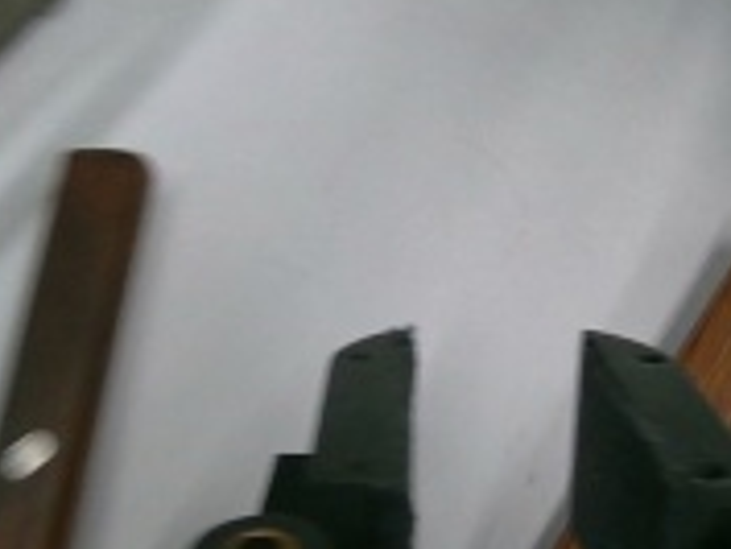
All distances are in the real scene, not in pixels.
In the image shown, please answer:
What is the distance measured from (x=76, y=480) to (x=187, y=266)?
48mm

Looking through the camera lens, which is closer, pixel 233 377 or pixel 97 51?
pixel 233 377

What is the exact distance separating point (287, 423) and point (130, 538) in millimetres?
31

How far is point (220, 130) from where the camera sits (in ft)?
0.62

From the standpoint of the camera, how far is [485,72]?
0.668ft

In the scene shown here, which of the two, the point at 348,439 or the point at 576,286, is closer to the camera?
the point at 348,439

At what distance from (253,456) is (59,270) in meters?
0.04

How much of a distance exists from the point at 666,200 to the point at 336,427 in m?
0.13

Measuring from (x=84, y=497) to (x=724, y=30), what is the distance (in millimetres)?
180

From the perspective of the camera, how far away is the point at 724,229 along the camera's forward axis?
0.18 m

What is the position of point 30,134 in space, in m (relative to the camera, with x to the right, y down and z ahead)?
(-0.066, -0.027, 0.183)

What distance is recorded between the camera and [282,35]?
206mm

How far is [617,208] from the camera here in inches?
7.21

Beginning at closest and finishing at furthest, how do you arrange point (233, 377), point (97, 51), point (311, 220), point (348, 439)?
point (348, 439), point (233, 377), point (311, 220), point (97, 51)

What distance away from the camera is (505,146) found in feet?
0.63

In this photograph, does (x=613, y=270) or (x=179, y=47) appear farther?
(x=179, y=47)

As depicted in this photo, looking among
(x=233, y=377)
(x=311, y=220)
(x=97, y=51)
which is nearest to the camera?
(x=233, y=377)

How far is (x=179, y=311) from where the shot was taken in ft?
0.53

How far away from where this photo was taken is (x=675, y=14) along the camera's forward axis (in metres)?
0.22

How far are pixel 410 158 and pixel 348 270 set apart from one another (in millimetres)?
32

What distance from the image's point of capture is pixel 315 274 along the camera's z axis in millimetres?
168

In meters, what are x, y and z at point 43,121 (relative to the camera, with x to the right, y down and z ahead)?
(-0.064, -0.030, 0.186)

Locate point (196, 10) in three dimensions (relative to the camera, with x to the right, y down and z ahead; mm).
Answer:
(-37, -59, 208)
